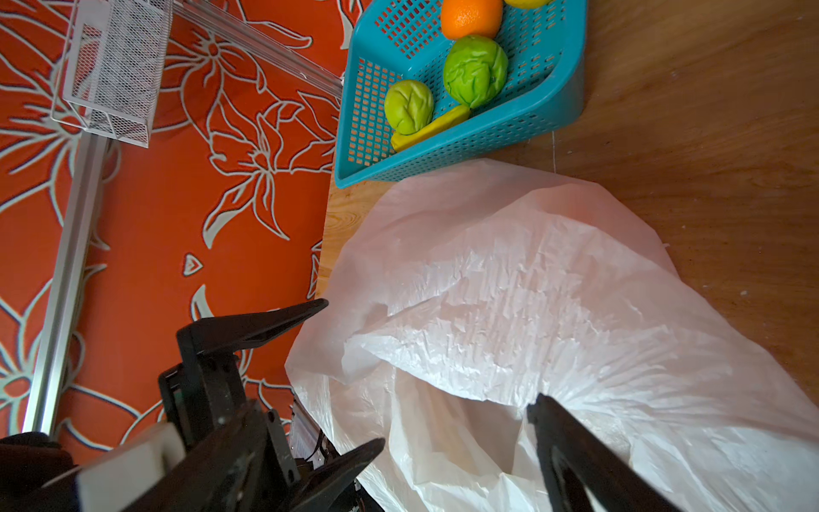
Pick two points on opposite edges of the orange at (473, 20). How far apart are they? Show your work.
Actual span ~ 7.1 cm
Edges: (441, 20), (501, 20)
Span in pixels = 501 - 441 = 60 px
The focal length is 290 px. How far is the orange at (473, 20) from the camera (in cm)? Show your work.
Distance = focal length * actual span / span in pixels = 290 * 7.1 / 60 = 34.3 cm
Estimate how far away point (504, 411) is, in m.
0.289
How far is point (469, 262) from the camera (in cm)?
18.5
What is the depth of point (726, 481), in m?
0.135
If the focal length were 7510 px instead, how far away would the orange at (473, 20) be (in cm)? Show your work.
Distance = focal length * actual span / span in pixels = 7510 * 7.1 / 60 = 888.7 cm
